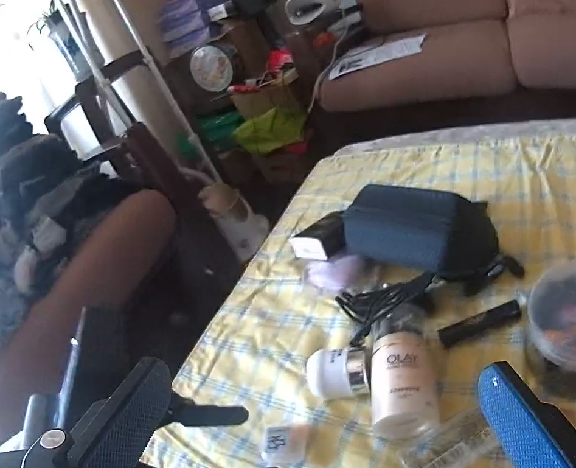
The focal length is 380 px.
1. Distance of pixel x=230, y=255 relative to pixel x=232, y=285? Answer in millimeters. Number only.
88
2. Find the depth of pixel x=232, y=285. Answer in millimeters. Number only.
1076
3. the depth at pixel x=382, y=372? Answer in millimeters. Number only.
236
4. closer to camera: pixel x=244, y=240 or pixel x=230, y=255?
pixel x=230, y=255
